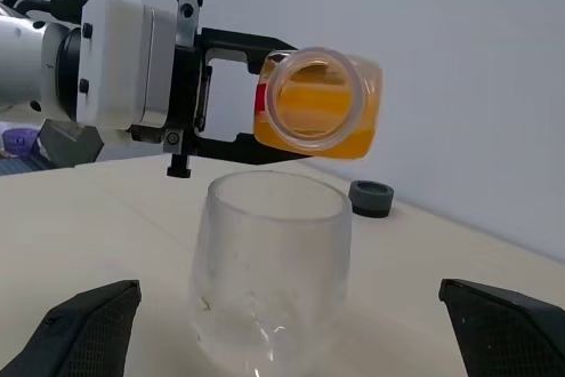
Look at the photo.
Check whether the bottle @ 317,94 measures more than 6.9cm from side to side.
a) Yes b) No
b)
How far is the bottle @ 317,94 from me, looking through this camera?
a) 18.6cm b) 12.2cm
a)
